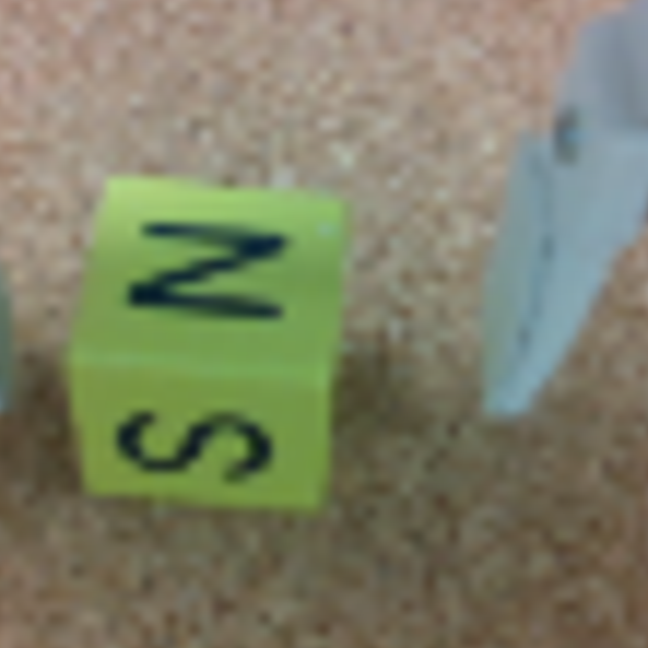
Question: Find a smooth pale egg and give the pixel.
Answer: I can't answer that: there isn't a smooth pale egg in the photo.

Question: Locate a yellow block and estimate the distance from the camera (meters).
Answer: (217, 347), 0.16 meters

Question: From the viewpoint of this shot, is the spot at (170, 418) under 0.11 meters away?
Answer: No

